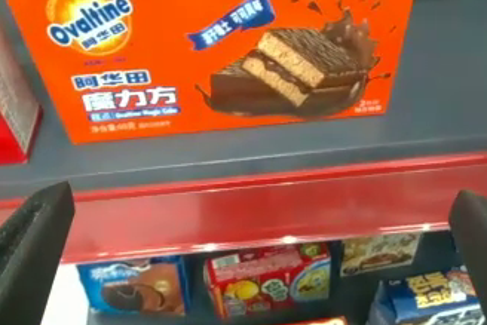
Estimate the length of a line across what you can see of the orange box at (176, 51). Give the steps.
Real size ≈ 17.3 cm
Edge pixels: (30, 51), (400, 51)
Size in the image = 400 - 30 = 370 px
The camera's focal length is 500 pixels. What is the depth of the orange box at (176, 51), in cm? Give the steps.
Depth = focal length * real size / size in the image = 500 * 17.3 / 370 = 23.4 cm
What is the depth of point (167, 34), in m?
0.22
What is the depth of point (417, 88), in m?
0.29
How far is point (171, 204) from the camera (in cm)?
25.5
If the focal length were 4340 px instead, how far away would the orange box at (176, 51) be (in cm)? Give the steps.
Depth = focal length * real size / size in the image = 4340 * 17.3 / 370 = 202.9 cm
